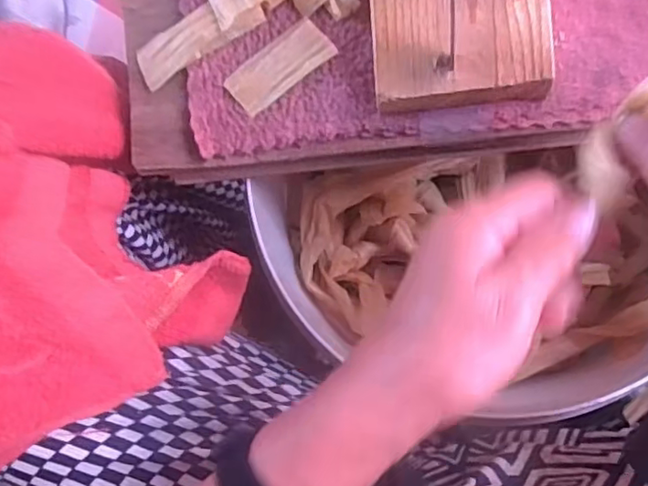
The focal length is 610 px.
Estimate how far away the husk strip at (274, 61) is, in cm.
33.1
